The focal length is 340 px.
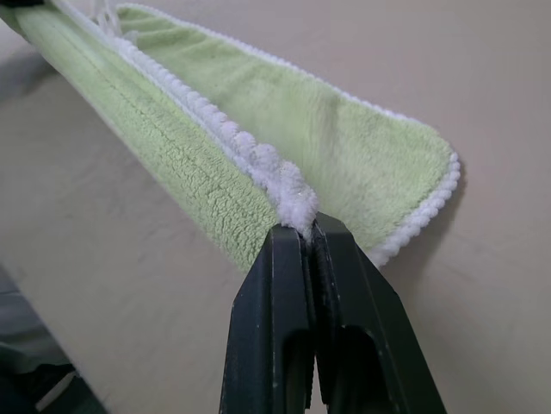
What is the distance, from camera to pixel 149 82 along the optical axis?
164 mm

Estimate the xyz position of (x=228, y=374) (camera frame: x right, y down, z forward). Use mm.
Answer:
(-7, 28, 55)

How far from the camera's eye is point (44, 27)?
222mm

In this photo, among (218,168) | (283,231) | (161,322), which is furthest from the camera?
(161,322)

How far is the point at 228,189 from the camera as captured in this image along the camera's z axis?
107 mm

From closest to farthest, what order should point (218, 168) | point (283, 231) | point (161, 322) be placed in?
point (283, 231) → point (218, 168) → point (161, 322)

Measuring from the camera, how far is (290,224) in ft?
0.274

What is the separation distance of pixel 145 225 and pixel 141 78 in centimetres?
8.0

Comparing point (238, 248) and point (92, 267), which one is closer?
point (238, 248)

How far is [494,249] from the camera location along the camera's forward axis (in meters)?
0.149

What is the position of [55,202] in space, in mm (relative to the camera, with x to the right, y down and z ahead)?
(-141, -3, 220)

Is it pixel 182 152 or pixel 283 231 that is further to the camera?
pixel 182 152

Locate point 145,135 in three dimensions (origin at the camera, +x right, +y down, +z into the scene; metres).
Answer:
(-0.050, -0.028, 0.135)

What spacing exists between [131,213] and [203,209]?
0.114 meters

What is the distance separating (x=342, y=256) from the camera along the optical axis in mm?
69

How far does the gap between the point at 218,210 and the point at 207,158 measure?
0.022m

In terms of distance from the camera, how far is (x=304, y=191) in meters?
0.092

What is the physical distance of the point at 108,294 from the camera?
0.574 feet

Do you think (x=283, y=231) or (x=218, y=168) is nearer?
(x=283, y=231)

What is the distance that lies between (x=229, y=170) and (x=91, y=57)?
14.1 cm

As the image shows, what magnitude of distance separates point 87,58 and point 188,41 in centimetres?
9.3

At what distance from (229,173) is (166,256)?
9.0 centimetres

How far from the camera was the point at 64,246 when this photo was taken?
19.8cm
